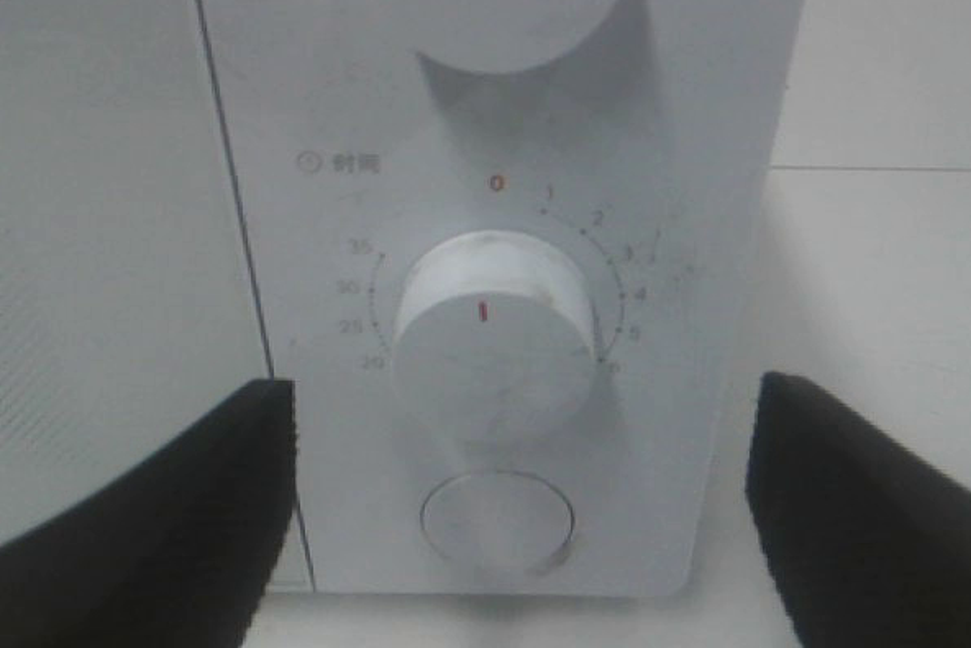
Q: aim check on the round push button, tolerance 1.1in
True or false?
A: False.
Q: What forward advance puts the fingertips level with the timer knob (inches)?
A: 1.1in.
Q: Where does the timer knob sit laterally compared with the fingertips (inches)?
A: 0.2in to the left.
